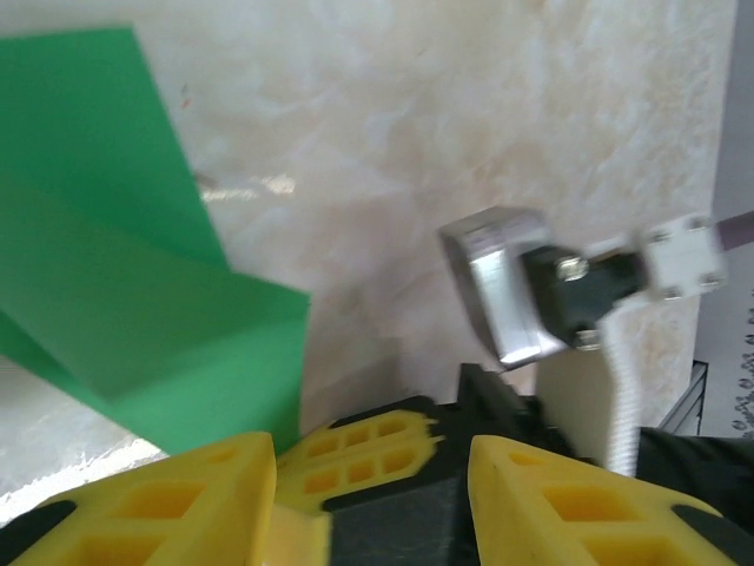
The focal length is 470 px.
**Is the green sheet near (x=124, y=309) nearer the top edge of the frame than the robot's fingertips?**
Yes.

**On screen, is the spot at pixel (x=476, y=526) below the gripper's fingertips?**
Yes.

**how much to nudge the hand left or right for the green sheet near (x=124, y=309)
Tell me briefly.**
From here, 60 mm left.

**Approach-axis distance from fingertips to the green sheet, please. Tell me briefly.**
28 mm along the approach axis.

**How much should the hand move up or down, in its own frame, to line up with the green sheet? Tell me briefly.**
Looks like 18 mm up.

